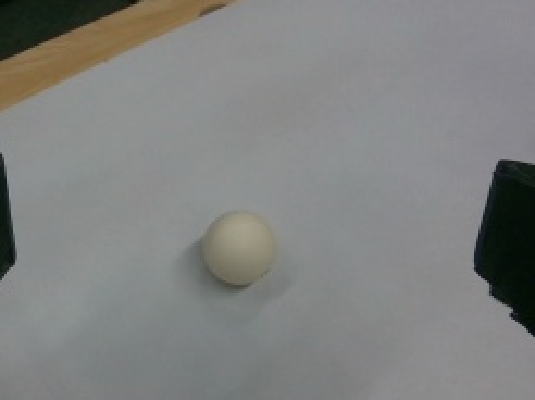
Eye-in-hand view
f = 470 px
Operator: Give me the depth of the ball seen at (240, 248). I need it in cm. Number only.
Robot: 24.5
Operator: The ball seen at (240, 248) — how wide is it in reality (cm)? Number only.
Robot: 4.1
